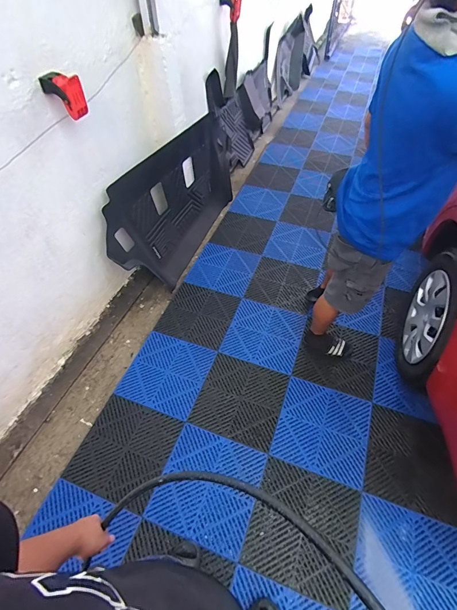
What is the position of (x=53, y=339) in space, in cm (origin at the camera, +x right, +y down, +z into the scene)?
(-89.5, 17.8, 167.5)

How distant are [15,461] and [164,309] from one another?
1.02m

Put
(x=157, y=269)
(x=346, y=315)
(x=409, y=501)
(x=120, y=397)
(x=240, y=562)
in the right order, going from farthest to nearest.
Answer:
(x=157, y=269) > (x=346, y=315) > (x=120, y=397) > (x=409, y=501) > (x=240, y=562)

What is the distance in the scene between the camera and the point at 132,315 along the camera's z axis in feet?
6.49

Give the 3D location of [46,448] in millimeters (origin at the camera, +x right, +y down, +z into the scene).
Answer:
(-844, 666, 1516)

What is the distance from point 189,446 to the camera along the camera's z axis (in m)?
1.48

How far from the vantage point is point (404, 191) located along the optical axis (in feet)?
2.87

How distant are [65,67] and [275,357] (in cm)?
157.5

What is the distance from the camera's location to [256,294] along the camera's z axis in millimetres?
2051

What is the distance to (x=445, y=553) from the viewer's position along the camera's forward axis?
1.22 m

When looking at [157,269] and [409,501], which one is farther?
[157,269]

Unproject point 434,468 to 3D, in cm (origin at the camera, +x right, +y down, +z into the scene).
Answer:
(86.3, 68.7, 137.2)

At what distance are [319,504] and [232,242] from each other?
1693 millimetres

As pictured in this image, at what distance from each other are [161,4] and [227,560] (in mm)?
2427

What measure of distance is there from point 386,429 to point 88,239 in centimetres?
171.6

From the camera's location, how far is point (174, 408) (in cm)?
158.9

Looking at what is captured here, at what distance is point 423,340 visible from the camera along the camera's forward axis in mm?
1450

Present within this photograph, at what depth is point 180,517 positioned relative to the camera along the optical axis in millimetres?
1303

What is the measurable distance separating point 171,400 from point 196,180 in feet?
4.87

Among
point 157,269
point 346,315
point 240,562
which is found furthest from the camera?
point 157,269

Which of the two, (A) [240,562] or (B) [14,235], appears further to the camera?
(B) [14,235]

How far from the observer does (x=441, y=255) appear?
4.845ft

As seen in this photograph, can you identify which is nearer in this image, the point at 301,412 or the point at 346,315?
the point at 301,412
